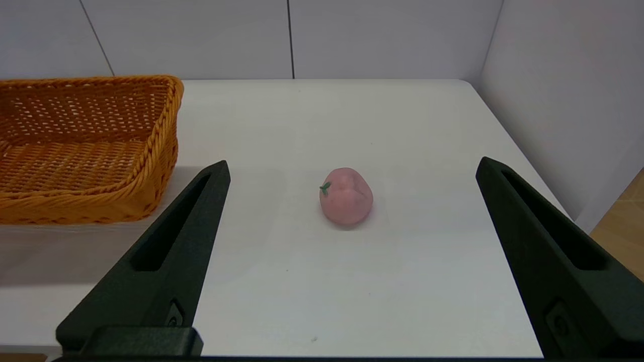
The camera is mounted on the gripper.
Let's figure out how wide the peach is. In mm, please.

78 millimeters

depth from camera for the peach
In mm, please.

440 millimeters

